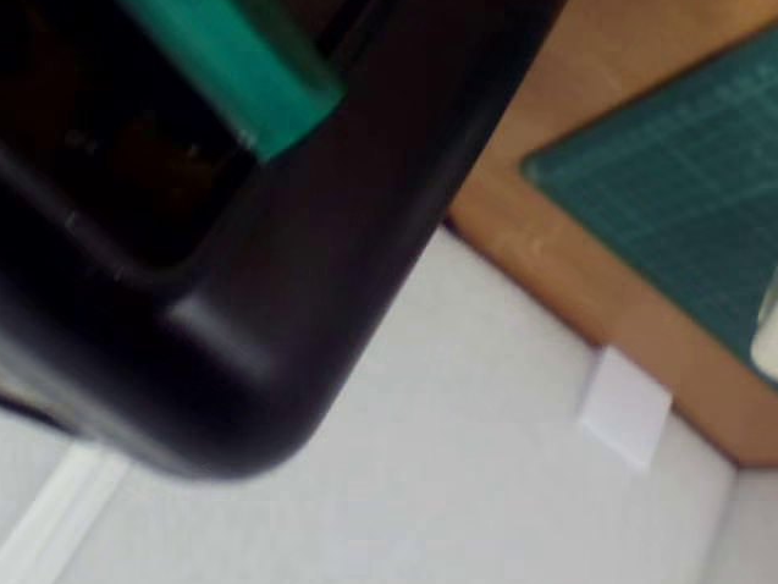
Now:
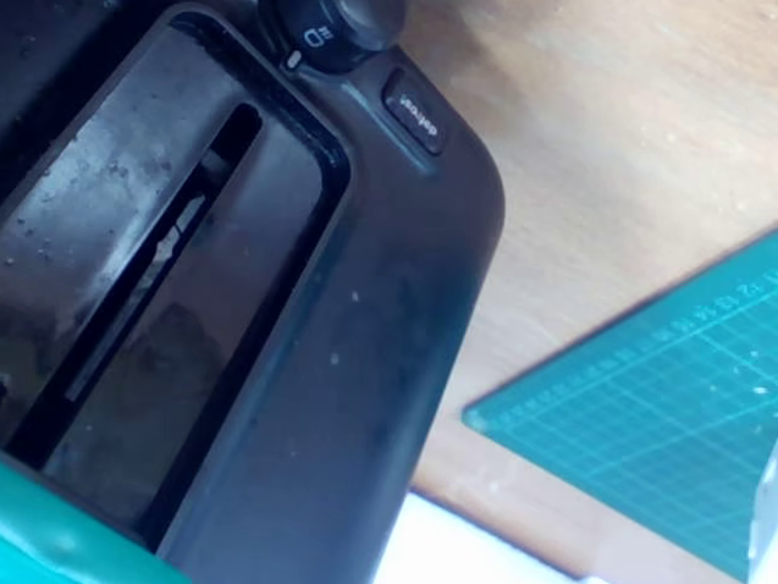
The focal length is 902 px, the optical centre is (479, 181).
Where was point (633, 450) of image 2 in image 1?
[671, 213]
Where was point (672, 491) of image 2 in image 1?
[699, 260]
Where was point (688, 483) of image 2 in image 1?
[715, 252]
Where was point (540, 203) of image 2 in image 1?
out of view
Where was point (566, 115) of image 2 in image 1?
out of view
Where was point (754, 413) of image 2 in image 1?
out of view
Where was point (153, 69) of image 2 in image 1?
out of view
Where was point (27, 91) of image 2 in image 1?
out of view
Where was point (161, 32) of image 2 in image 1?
out of view
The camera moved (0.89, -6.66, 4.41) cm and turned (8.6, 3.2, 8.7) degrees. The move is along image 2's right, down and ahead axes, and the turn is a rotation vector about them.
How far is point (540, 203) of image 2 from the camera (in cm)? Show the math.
In image 1: out of view, so can't triangulate
Depth by eye ~ 40.1 cm
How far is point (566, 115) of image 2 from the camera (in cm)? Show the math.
In image 1: out of view, so can't triangulate
Depth by eye ~ 35.8 cm
